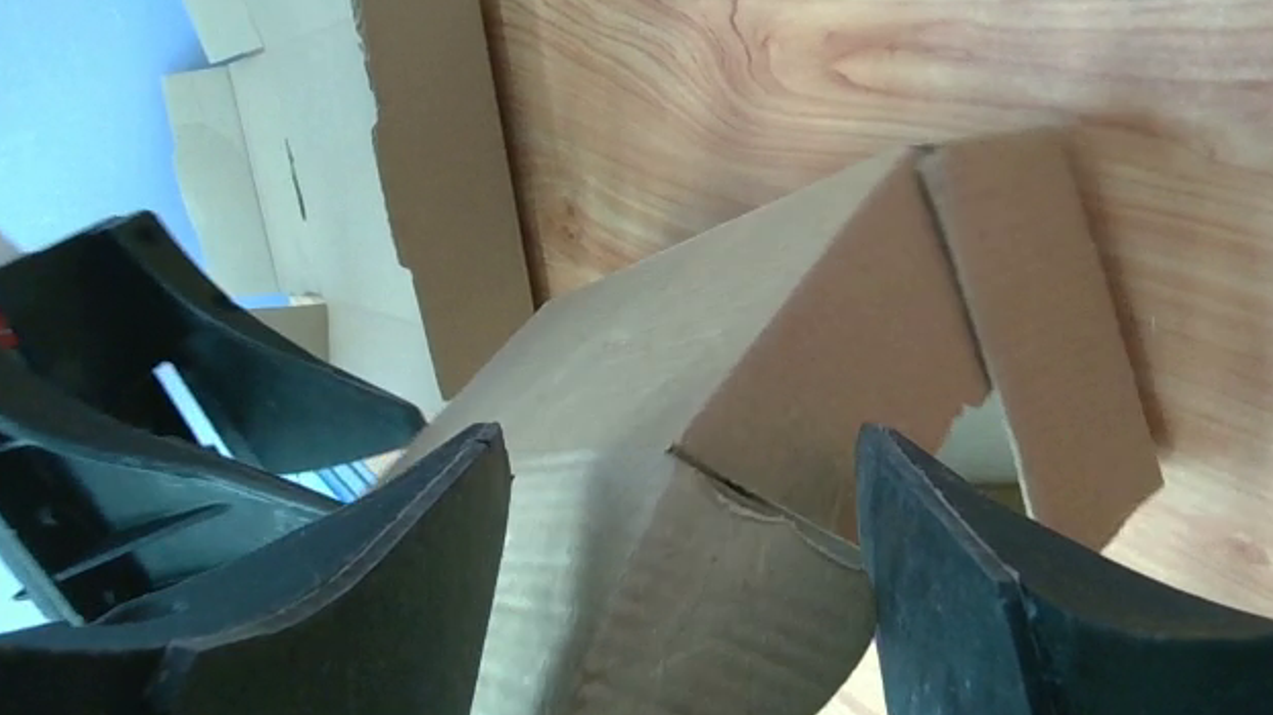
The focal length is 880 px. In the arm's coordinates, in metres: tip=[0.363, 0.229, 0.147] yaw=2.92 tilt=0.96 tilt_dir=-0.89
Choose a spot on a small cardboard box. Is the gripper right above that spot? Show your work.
Small cardboard box: at (691, 380)
Spot straight below the gripper: (644, 442)
Gap right in the image ~ 0.001 m
Gap up in the image ~ 0.009 m
Image right, in the arm's axes = (cos(yaw), sin(yaw)) = (cos(2.92), sin(2.92)) = (-0.976, 0.220)
Image up, in the arm's axes = (-sin(yaw), cos(yaw)) = (-0.220, -0.976)
Move = gap right * image right + gap up * image up = 0.001 * (-0.976, 0.220) + 0.009 * (-0.220, -0.976) = (-0.003, -0.009) m
Goal = tip + move = (0.363, 0.229) + (-0.003, -0.009) = (0.360, 0.220) m
Length of the move = sqrt((-0.003)**2 + (-0.009)**2) = 0.009 m
Lined up (within 0.02 m)? 0.009 < 0.02, so yes
